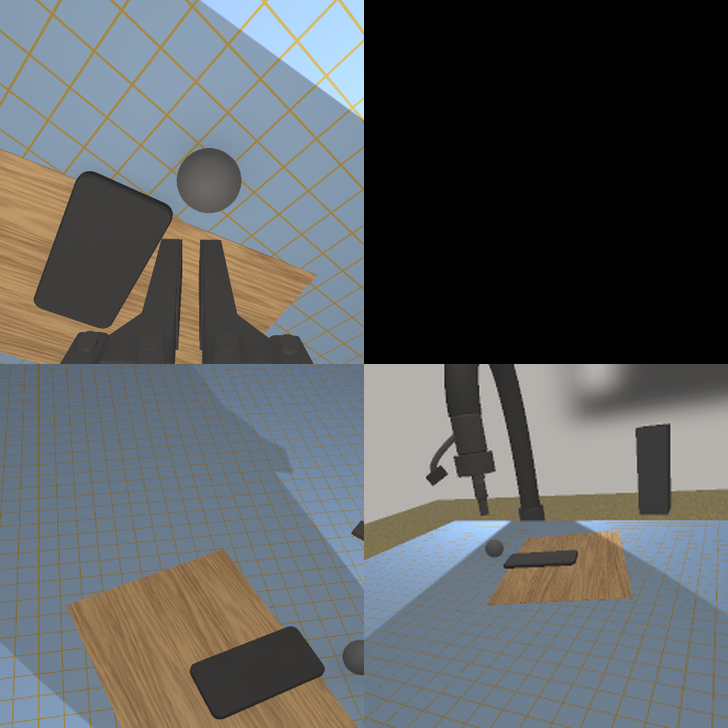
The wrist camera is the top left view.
Estimate the sideways and vertical offset of the ball from the gripper's line of sight. Measure in metres. Round it.
=> right by 0.01 m; up by 0.00 m
Is the target, the phone, left or right of where the fingers are?
=> left
i need the depth for the ball
Measure in metres. Round it.
=> approximately 0.17 m
